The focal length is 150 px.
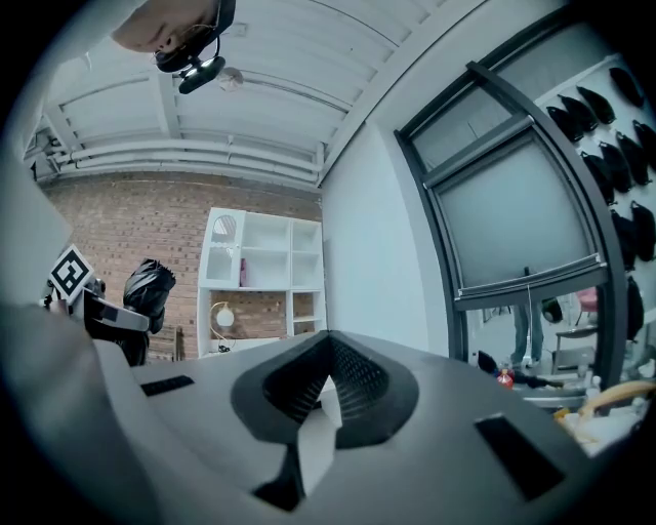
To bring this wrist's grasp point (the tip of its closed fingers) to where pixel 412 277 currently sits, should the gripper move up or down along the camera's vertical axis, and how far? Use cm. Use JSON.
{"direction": "down", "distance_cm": 6.2}

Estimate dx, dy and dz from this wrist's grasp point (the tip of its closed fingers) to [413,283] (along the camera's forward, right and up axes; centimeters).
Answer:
(68.3, 47.0, -9.6)

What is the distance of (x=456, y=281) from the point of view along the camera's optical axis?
79.5 centimetres

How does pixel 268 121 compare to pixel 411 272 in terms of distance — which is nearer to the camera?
pixel 411 272

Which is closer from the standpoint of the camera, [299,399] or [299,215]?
[299,399]

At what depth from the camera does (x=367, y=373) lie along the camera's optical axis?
6.8cm

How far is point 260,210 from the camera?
167.8cm

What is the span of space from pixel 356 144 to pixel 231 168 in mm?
1418

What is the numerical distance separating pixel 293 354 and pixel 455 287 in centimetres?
108.2

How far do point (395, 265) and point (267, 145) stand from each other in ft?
6.725

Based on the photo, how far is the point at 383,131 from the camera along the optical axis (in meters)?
1.124

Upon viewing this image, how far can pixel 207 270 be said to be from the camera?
1.019 m

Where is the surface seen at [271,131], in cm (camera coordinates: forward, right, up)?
(149.1, -70.0, 149.4)

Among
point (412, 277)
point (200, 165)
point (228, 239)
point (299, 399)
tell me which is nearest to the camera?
point (299, 399)

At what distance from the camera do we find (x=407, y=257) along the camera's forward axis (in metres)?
0.841

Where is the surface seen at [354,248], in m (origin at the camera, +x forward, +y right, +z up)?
(1.328, 0.212, 0.070)

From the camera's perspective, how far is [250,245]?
1.420 metres

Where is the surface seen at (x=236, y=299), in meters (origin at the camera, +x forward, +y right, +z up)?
(1.321, -0.892, -0.414)

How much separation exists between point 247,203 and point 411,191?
167.4 cm

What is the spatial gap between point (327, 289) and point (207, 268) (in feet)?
3.875

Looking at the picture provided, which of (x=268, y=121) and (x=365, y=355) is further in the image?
(x=268, y=121)

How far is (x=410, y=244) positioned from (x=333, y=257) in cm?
93.7

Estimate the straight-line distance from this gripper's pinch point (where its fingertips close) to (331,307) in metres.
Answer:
1.561

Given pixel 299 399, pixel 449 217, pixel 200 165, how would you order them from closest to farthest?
pixel 299 399
pixel 449 217
pixel 200 165

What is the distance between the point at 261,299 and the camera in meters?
1.429

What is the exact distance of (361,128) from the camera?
1327mm

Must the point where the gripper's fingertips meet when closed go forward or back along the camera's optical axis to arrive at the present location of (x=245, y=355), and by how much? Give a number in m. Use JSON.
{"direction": "back", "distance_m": 0.036}
